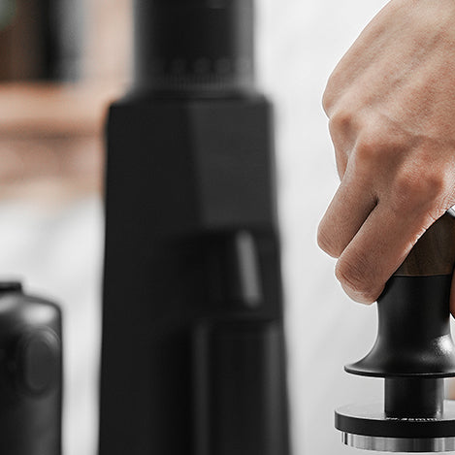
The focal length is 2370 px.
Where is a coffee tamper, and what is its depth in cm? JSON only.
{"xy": [418, 360], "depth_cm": 95.5}
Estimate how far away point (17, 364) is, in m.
1.167
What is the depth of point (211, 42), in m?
1.299
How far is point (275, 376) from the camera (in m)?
1.298
